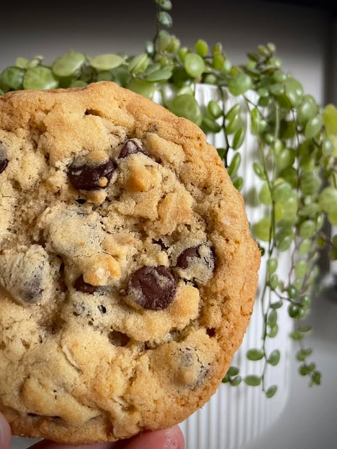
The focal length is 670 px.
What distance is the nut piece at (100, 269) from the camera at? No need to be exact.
18 centimeters
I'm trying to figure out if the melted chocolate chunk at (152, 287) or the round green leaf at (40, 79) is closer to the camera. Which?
the melted chocolate chunk
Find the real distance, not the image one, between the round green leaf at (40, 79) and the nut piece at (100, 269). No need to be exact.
9 centimeters
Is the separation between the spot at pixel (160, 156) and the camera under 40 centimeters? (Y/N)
Y
